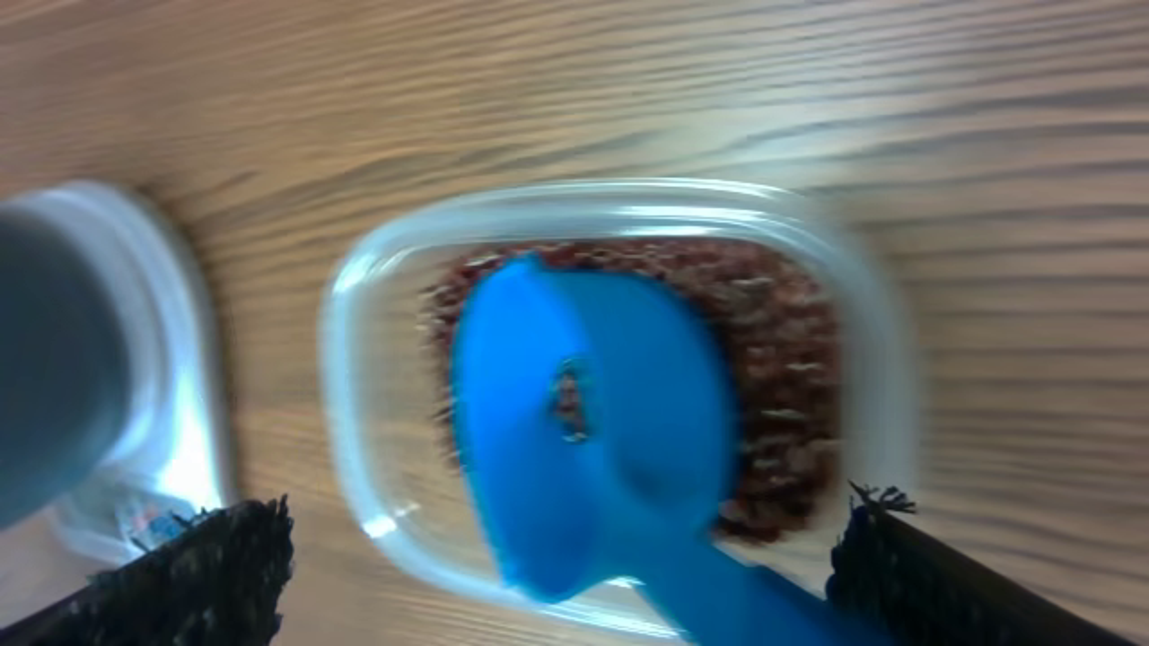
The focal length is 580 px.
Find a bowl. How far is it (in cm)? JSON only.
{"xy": [361, 384], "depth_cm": 18.5}
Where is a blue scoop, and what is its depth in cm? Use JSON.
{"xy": [600, 329], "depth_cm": 15.8}
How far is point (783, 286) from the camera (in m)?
0.156
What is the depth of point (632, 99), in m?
0.203
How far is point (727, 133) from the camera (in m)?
0.193
